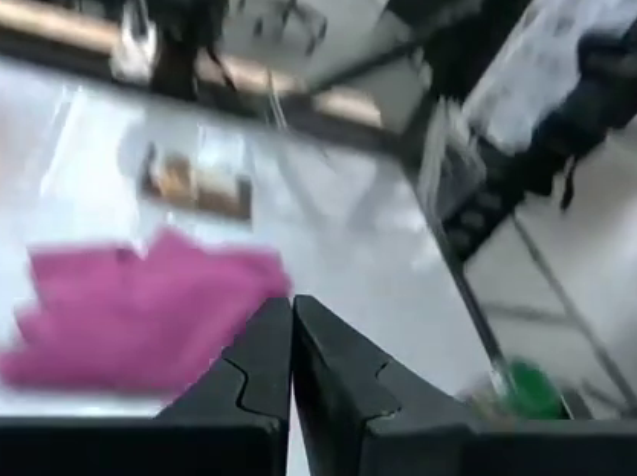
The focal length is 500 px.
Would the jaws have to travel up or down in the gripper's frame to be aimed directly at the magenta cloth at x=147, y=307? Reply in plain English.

You'd move down.

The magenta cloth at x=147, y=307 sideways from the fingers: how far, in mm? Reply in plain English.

Something like 88 millimeters to the left.

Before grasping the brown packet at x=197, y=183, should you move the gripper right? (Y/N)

N

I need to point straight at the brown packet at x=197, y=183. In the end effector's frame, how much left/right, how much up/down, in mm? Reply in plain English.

It's 69 millimeters to the left and 78 millimeters down.

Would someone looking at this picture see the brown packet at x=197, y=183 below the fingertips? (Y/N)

N.

